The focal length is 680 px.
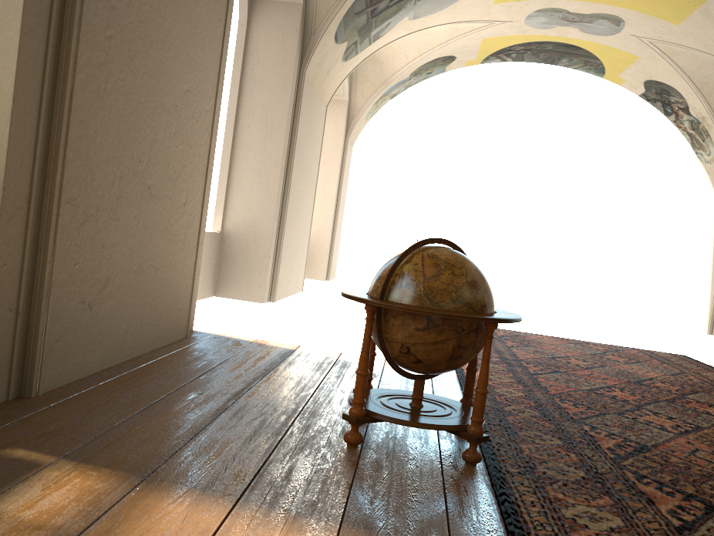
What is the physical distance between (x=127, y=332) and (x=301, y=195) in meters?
7.95

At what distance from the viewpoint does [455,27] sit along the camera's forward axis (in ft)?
57.6

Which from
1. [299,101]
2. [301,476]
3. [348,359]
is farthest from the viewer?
[299,101]

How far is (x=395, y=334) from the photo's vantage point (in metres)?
4.49

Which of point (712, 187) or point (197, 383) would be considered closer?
point (197, 383)

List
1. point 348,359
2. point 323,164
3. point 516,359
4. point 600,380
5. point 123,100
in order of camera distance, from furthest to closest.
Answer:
1. point 323,164
2. point 516,359
3. point 600,380
4. point 348,359
5. point 123,100

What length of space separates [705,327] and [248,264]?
14.4 m

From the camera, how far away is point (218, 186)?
12.0 m

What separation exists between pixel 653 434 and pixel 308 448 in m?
3.27

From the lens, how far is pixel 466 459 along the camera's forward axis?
14.4 feet

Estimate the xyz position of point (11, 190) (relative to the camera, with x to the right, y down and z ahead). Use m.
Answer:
(-2.13, -0.47, 4.25)

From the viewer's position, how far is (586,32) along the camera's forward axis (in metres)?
17.7

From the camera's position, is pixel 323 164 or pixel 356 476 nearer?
pixel 356 476

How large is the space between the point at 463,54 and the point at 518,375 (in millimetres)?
14037

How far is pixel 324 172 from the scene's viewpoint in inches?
780

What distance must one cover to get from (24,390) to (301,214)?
9661 millimetres

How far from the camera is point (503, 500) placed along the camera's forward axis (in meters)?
3.77

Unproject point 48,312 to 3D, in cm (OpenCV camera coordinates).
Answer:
(-210, 30, 468)

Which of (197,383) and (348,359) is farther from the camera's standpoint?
(348,359)

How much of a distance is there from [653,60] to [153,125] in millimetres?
15979

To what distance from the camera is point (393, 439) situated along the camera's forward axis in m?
4.79

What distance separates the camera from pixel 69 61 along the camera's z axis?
454 centimetres

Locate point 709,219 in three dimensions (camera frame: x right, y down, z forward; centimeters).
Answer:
(1063, -146, 2045)
